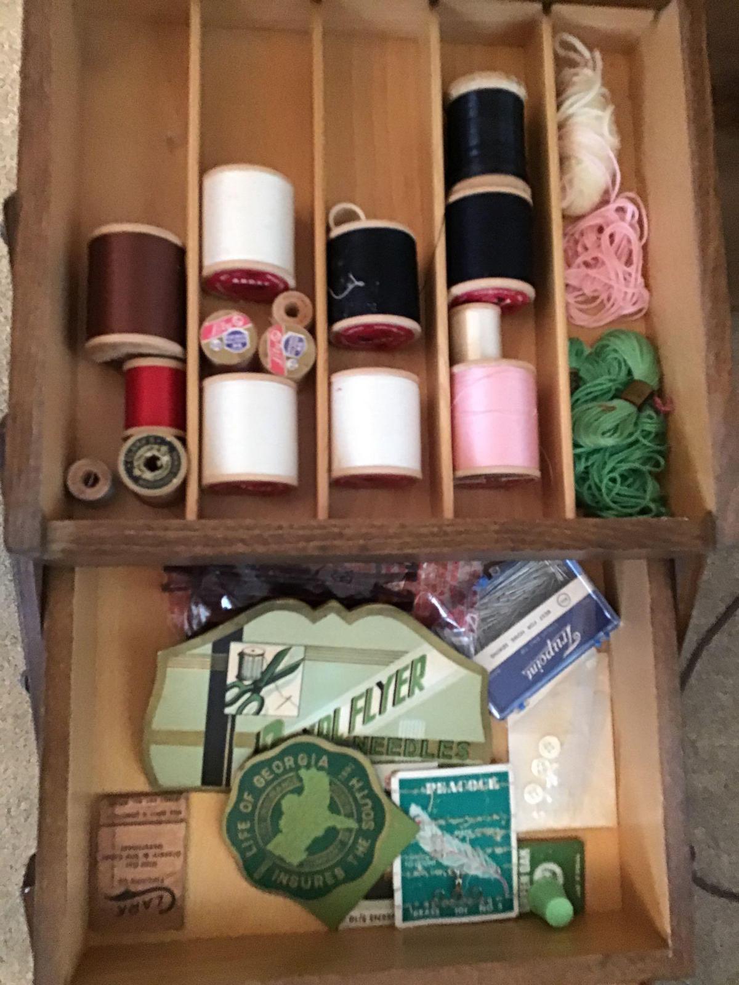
### Let's figure out how wide the black thread spool at [372, 284] is.
[A] 2 centimetres
[B] 3 centimetres
[B]

### For a two-finger grasp, how wide is the white embroidery floss skein at [584, 126]?
[A] 6 centimetres
[B] 2 centimetres
[C] 10 centimetres
[D] 4 centimetres
[B]

### length the white embroidery floss skein at [584, 126] please
[A] 7 centimetres
[B] 1 centimetre
[C] 4 centimetres
[D] 2 centimetres
[A]

### How far does the plastic packet of red items extend at its longest?
[A] 12 centimetres
[B] 6 centimetres
[A]

### Would you mind estimating how wide the green embroidery floss skein at [617, 426] is?
[A] 4 centimetres
[B] 2 centimetres
[A]

### Compute the real length of the green embroidery floss skein at [617, 426].
[A] 13 centimetres
[B] 7 centimetres
[B]

